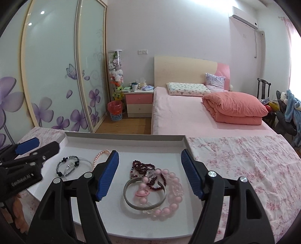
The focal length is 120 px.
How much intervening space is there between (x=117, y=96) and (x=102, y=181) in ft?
6.484

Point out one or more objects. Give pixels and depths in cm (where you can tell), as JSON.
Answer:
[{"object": "floral cloth", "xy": [244, 169], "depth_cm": 17.9}, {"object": "red bin", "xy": [115, 111], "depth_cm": 177.6}, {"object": "pink bed", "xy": [188, 116], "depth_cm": 105.4}, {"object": "grey metal bangle", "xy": [145, 195]}, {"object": "folded coral quilt", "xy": [235, 107], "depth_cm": 83.2}, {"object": "pale pink pearl strand", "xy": [99, 153]}]

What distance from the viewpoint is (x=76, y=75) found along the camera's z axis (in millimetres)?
1112

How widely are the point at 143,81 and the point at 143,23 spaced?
109.2cm

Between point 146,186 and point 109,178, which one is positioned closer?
point 109,178

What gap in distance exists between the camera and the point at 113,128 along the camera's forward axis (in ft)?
5.480

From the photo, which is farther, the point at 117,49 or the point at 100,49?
the point at 117,49

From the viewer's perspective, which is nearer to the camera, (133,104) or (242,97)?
(242,97)

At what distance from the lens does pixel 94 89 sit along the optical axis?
1.537 metres

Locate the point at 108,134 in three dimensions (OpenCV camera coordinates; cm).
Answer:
(-10.0, 2.9, 26.1)

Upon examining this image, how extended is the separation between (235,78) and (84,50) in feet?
8.850

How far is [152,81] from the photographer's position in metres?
1.981

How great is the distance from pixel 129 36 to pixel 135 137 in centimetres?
205.0

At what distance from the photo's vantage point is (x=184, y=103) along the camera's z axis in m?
1.324

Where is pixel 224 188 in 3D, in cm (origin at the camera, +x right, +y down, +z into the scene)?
(4.8, 4.3, 5.5)

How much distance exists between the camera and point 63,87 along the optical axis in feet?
2.997

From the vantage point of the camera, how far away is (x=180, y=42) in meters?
1.607

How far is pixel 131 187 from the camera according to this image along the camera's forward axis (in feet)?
0.569
